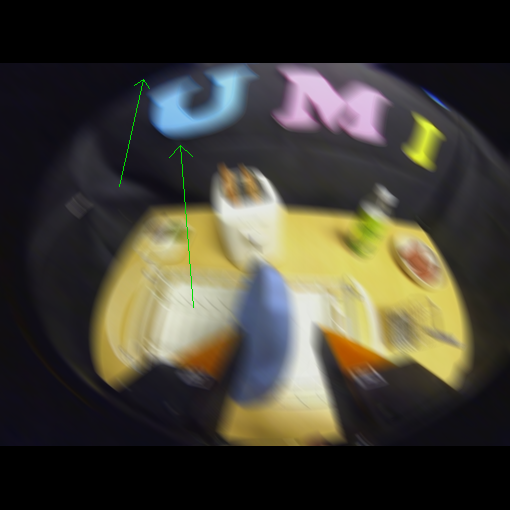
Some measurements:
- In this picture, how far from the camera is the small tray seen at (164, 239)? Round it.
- 0.48 m
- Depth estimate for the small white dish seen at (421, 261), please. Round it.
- 0.36 m
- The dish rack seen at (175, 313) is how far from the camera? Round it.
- 0.33 m
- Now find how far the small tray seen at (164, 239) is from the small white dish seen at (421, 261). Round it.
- 0.80 m
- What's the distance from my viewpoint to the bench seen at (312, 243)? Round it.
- 0.46 m
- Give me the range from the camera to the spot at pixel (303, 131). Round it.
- 0.38 m
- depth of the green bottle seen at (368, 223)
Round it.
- 0.33 m
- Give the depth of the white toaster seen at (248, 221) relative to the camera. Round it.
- 0.30 m
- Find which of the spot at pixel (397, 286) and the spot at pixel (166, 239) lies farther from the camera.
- The spot at pixel (166, 239)
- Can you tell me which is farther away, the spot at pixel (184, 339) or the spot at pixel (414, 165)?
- The spot at pixel (414, 165)
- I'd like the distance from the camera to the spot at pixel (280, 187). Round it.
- 0.56 m
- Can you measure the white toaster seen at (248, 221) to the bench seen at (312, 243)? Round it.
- 0.24 m
